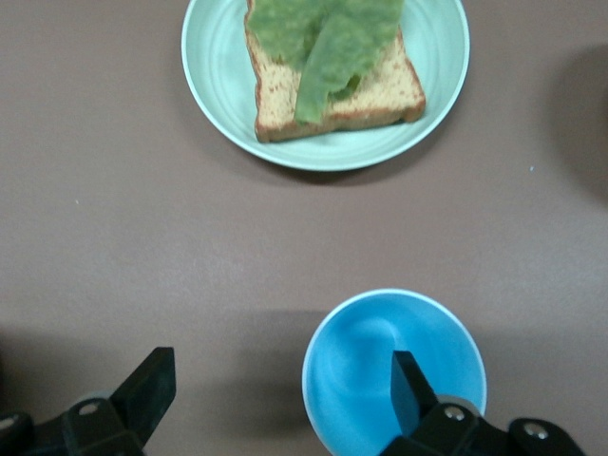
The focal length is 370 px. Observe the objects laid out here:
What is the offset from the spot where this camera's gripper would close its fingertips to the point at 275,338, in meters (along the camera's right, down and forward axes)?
(-0.010, 0.006, 0.073)

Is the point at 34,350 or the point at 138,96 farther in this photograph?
the point at 138,96

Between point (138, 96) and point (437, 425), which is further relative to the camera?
point (138, 96)

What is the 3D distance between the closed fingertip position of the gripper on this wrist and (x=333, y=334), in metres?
0.068

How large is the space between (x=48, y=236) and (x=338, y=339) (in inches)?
8.28

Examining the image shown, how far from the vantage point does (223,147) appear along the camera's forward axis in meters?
0.266

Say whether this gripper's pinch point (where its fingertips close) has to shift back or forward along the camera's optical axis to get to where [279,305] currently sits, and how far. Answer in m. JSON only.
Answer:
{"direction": "forward", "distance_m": 0.077}

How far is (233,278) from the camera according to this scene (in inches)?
9.67

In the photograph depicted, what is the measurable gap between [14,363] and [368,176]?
264 millimetres

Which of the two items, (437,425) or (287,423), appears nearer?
(437,425)

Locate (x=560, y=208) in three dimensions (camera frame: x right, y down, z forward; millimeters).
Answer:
(176, -16, 253)

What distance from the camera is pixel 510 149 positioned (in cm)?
26.3

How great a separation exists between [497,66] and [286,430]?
29.9 centimetres

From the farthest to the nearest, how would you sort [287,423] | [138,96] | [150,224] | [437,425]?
[138,96]
[150,224]
[287,423]
[437,425]

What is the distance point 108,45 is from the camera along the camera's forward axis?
0.285m

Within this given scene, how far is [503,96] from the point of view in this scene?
27.2cm

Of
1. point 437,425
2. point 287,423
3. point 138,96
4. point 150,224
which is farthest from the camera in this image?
point 138,96

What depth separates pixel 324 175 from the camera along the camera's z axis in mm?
261

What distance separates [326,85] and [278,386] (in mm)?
192

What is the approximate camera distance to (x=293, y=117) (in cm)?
24.3

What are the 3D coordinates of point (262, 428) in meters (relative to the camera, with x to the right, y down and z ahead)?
(-0.027, 0.121, 0.226)

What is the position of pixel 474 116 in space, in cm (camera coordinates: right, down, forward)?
(12.3, -8.5, 26.9)

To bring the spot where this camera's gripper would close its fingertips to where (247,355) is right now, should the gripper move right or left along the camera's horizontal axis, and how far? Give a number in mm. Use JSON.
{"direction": "left", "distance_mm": 28}

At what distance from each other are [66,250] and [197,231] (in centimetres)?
9.0

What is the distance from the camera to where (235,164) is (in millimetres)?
263

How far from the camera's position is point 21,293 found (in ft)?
0.804

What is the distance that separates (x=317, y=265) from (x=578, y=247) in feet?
0.581
